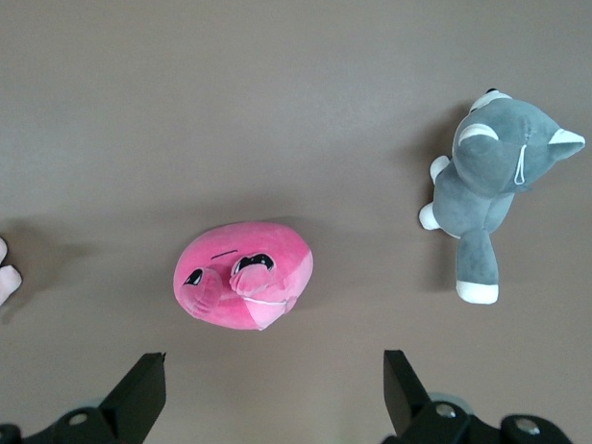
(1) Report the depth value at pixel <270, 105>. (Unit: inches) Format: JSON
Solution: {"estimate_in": 21.4}
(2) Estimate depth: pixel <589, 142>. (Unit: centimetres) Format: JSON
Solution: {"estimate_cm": 55.2}
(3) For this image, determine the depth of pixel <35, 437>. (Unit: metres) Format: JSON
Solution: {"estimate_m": 0.106}
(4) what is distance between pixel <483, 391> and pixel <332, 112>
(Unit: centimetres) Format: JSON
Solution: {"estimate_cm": 53.7}
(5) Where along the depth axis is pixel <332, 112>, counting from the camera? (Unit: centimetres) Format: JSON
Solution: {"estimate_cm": 54.5}
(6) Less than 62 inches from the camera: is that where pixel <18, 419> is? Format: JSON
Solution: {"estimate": true}
